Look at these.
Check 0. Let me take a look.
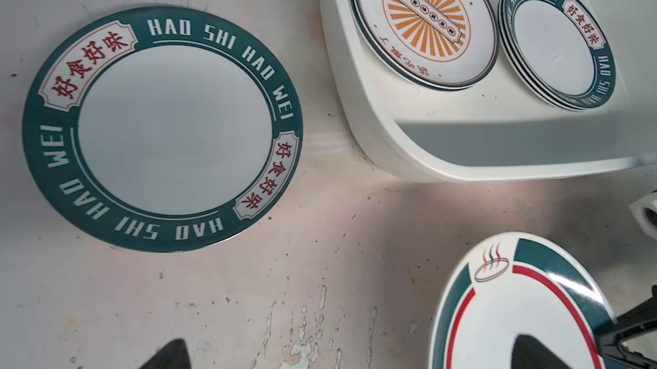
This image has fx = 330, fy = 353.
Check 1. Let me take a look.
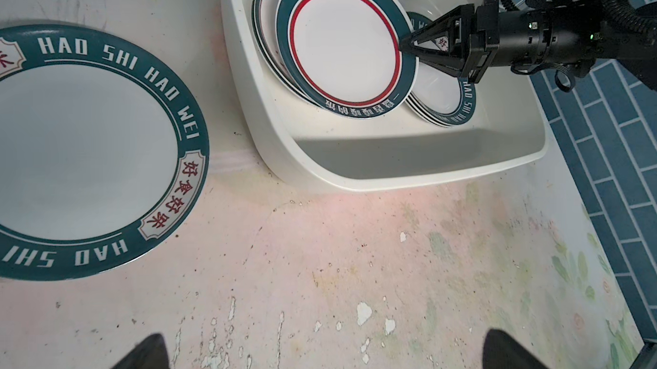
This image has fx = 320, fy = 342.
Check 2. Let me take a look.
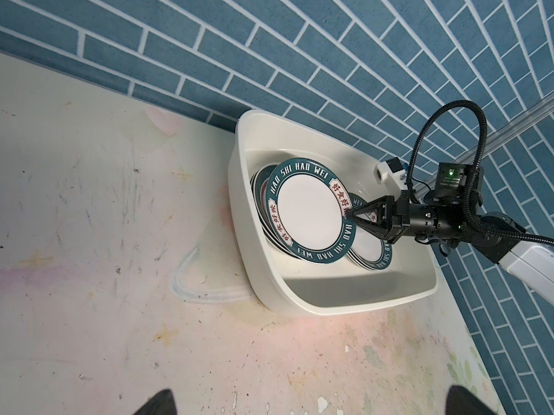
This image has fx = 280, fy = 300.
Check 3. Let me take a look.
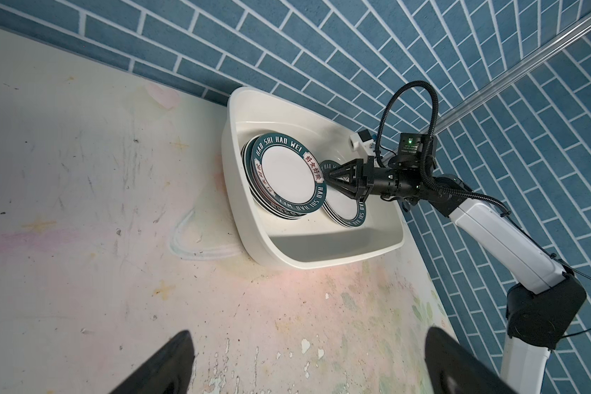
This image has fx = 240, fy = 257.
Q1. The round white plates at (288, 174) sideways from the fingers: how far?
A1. Left: 36 mm.

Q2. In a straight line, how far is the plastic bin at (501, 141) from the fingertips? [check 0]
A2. 333 mm.

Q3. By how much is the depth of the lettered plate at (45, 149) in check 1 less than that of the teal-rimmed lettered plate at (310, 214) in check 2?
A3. 238 mm.

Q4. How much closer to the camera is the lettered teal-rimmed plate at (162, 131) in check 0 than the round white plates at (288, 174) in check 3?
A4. 243 mm.

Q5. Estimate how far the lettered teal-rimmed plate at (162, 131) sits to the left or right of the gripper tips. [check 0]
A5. Left: 140 mm.

